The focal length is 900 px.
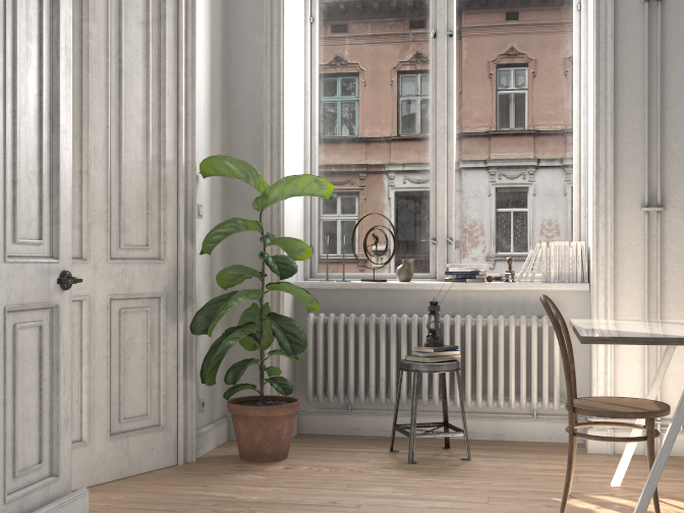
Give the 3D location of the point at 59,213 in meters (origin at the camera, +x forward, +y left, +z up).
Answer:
(3.60, 1.11, 0.17)

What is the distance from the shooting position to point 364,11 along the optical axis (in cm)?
581

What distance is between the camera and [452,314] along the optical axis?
544 centimetres

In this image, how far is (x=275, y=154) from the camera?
5386mm

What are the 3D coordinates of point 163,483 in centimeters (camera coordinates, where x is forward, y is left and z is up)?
(434, 85, -109)

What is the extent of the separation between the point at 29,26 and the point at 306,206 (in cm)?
263

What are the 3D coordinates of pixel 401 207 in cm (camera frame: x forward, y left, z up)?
(574, -38, 31)

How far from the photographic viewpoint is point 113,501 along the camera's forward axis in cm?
402

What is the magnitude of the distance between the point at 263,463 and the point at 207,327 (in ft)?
2.57

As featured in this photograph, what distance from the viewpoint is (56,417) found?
3.59 meters

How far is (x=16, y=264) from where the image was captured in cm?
331

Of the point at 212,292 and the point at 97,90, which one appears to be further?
the point at 212,292

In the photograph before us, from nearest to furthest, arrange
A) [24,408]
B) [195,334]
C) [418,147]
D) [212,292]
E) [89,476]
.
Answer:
[24,408] → [89,476] → [195,334] → [212,292] → [418,147]

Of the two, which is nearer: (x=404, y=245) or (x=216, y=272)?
(x=216, y=272)

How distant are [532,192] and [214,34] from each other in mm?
2144

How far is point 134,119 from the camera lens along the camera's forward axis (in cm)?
455

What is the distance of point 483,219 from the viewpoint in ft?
18.5

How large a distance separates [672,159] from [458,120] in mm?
1359

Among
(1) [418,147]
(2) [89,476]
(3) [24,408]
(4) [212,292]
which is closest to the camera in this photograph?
(3) [24,408]

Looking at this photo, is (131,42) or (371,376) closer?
(131,42)

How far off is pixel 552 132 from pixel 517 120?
227 mm

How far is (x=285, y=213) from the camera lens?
17.7ft

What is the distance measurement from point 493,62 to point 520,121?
41 cm
